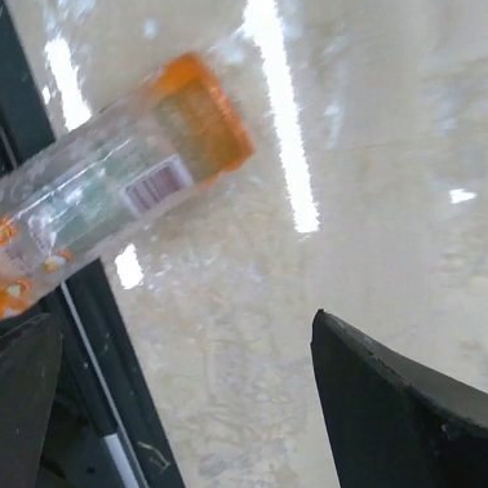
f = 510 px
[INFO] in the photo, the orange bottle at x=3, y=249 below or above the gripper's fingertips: Above
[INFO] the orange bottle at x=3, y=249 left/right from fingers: Left: 3 in
